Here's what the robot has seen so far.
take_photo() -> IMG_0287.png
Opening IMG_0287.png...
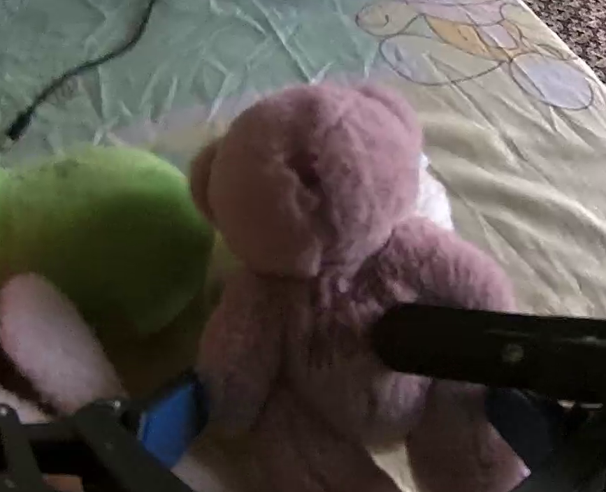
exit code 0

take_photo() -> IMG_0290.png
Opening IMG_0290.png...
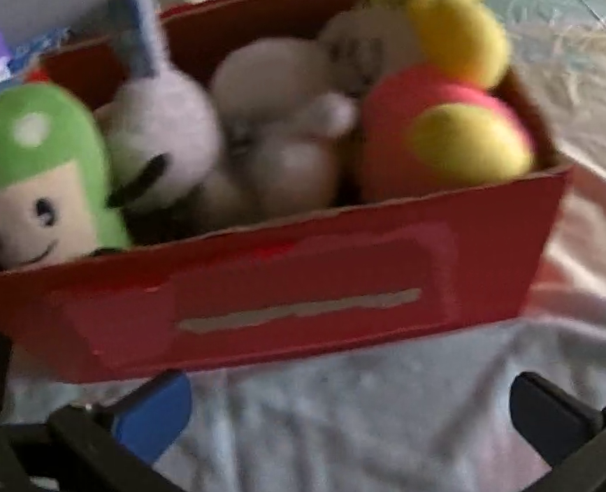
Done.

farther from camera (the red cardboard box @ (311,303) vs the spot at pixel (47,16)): The spot at pixel (47,16).
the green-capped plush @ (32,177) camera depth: 19.4 cm.
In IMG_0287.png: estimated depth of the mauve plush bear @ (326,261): 11.7 cm.
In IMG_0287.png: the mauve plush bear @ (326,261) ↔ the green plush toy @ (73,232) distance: 9.2 cm.
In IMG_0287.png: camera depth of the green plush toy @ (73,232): 16.1 cm.
